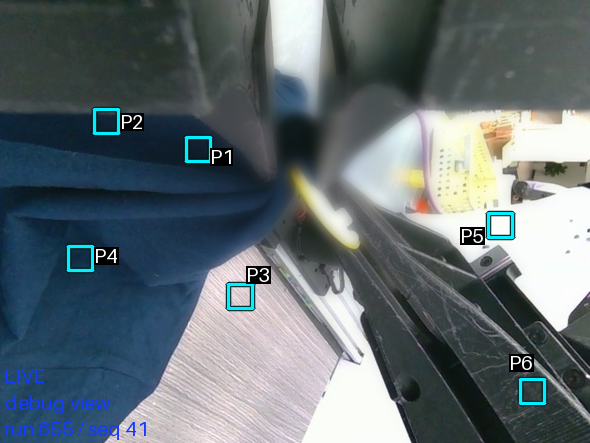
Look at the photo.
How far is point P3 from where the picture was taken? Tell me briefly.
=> 0.422 metres, roughly.
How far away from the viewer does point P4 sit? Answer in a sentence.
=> I'd say 0.271 metres.
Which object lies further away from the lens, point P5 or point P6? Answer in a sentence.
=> I'd go with point P5.
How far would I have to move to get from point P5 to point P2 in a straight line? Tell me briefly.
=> Close to 0.364 metres.
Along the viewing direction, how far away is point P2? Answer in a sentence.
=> Point P2 sits about 0.181 metres away.
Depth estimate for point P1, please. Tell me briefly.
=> About 0.162 metres.
